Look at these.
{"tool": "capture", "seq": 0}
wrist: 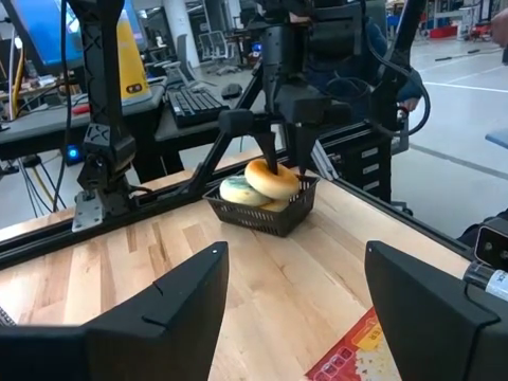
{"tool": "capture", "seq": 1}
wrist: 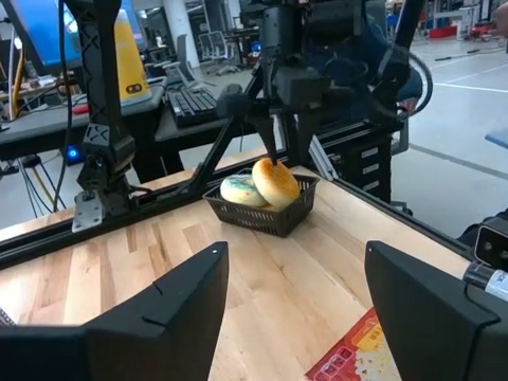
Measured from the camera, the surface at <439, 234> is 0.43 meters away.
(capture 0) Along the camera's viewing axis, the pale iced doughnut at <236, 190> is 0.50 meters out.
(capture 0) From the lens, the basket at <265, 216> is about 0.49 meters away.
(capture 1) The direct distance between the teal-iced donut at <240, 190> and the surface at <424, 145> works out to 2.82 meters.
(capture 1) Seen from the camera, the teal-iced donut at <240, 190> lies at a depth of 0.50 meters.
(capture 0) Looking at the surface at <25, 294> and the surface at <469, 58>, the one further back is the surface at <469, 58>.
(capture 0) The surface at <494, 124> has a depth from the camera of 2.97 meters.
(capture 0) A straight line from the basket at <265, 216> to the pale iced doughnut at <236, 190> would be 0.06 meters long.
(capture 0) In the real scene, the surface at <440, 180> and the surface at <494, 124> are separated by 1.21 meters, point to point.
